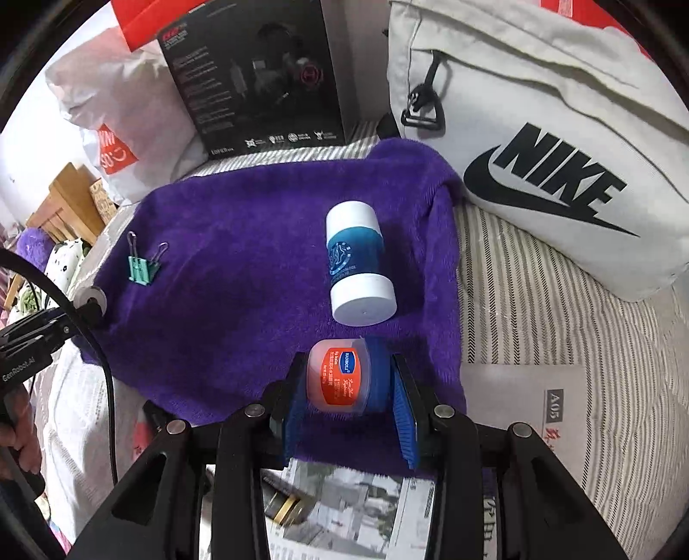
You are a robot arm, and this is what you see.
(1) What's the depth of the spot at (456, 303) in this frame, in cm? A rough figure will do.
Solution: 13cm.
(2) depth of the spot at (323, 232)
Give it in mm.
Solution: 204mm.
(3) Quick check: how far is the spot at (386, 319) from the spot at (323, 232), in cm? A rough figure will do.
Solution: 9cm.
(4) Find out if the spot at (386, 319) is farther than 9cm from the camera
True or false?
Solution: True.
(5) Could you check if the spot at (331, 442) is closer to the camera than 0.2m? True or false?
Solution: True.
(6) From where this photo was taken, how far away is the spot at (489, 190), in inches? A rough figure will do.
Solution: 7in.
